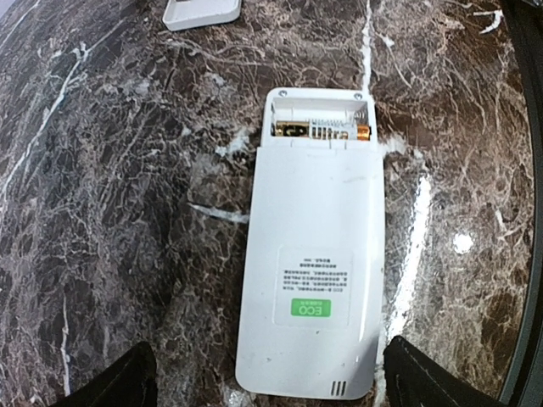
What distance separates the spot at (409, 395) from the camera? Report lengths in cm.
Approximately 7.5 cm
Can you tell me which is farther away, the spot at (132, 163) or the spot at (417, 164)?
The spot at (132, 163)
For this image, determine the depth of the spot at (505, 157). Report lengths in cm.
Approximately 12.2 cm
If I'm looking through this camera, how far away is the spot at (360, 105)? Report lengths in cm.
Approximately 12.7 cm
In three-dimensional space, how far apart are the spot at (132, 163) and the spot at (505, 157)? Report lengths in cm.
Approximately 20.9 cm
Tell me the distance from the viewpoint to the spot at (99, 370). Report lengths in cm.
Approximately 12.3 cm
